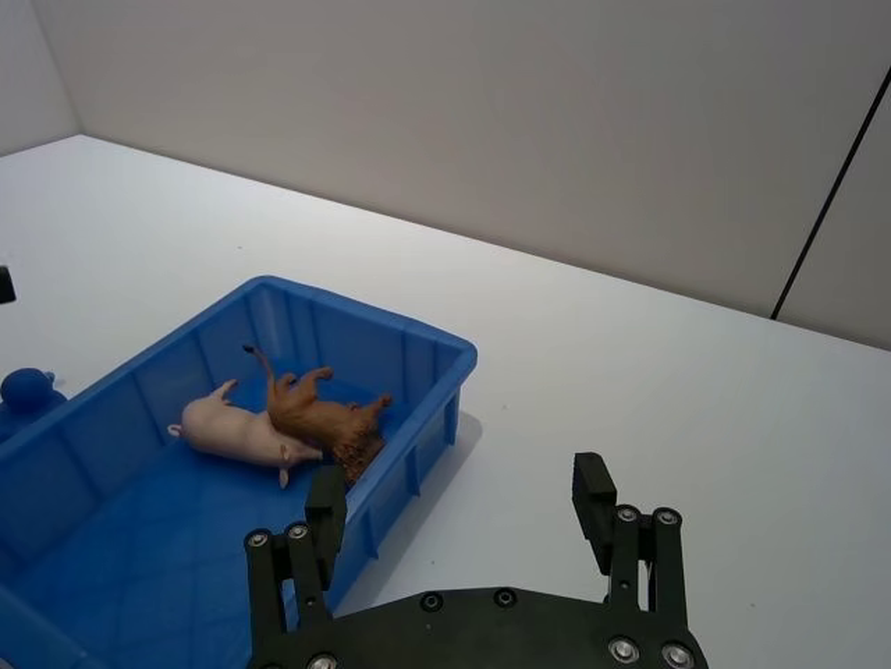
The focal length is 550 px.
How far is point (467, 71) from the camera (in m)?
0.506
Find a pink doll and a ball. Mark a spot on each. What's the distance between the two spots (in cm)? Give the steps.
Pink doll: pixel (235, 429), depth ≈ 33.6 cm
Ball: pixel (27, 388), depth ≈ 35.2 cm
Gap in the image plane ≈ 14.4 cm
Depth gap = 35.2 - 33.6 = 1.6 cm
Straight-line distance = √(gap in the image plane² + depth gap²) = √(14.4² + 1.6²) = 14.5 cm
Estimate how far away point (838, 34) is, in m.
0.370
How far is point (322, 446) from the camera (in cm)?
34.1
